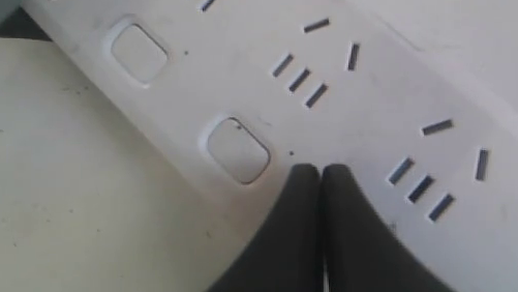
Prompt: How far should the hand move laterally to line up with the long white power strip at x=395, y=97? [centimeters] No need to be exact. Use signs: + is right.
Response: 2

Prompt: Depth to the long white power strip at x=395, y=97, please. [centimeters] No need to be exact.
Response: 13

